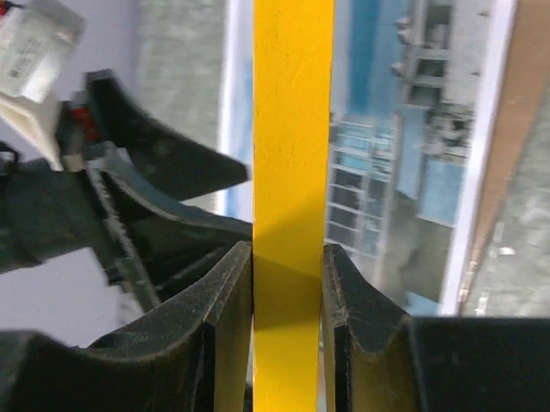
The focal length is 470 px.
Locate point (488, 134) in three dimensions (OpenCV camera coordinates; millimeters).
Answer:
(156, -52, 330)

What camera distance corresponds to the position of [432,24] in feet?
1.139

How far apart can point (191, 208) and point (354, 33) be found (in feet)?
0.780

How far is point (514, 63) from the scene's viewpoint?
31.2cm

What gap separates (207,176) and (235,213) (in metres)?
0.197

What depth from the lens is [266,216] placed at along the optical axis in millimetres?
128

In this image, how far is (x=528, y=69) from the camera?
0.307 m

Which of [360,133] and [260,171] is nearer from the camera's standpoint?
[260,171]

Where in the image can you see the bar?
(288, 258)

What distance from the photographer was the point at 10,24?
20.2cm

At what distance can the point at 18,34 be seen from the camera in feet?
0.670

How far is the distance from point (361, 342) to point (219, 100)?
497 millimetres

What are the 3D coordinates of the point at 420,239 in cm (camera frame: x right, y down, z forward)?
(12.0, 2.7, 38.2)

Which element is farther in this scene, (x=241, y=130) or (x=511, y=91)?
(x=241, y=130)

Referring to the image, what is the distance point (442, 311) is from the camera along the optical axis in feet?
1.236

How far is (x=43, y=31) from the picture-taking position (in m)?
0.208

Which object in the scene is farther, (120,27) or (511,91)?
(120,27)

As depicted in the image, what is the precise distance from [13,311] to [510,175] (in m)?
0.623
